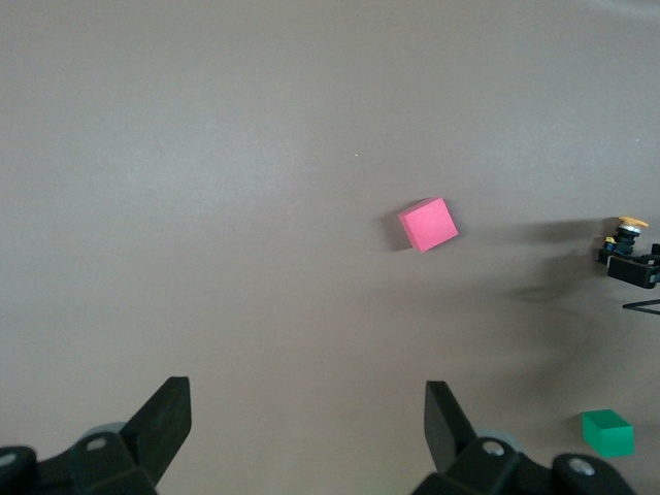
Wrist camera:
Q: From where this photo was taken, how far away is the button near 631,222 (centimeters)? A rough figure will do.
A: Around 60 cm.
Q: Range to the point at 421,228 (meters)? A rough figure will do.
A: It's roughly 0.57 m from the lens.
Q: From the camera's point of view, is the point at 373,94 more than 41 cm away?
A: Yes.
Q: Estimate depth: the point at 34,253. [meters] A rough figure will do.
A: Depth: 0.64 m.
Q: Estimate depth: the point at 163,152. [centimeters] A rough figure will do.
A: I'd say 62 cm.
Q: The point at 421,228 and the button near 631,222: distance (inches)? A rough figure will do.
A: Approximately 13 in.
